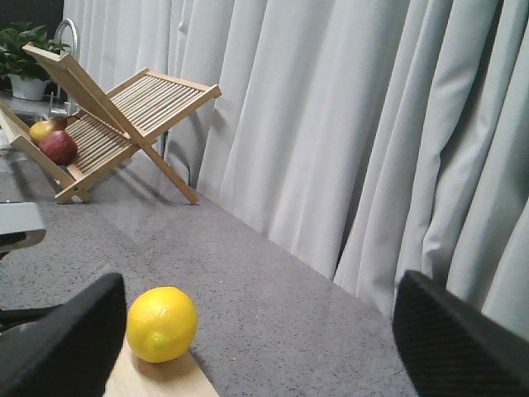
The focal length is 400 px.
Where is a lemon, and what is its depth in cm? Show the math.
Location: (162, 320)
Edges: (161, 287), (161, 361)
Size in the image = 361 - 287 = 74 px
True size ~ 6.5 cm
Depth = focal length * true size / size in the image = 400 * 6.5 / 74 = 35.1 cm
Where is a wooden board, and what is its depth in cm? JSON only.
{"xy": [177, 378], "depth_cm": 36.5}
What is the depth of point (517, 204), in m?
0.47
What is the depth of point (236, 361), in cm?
43.7
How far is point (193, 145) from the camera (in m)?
1.02
